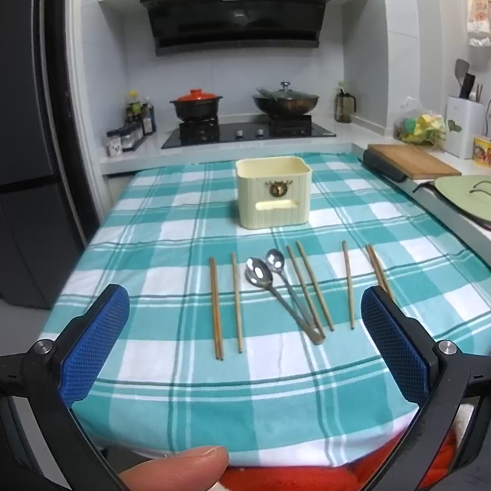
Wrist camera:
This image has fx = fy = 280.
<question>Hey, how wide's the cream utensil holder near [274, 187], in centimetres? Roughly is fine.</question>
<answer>16</answer>
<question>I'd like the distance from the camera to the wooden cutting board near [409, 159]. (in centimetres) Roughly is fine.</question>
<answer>79</answer>
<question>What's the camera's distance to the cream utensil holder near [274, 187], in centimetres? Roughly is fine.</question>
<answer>58</answer>
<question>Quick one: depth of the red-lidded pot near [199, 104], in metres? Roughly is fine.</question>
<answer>1.17</answer>
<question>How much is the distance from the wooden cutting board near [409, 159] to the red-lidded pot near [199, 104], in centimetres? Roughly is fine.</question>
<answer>89</answer>
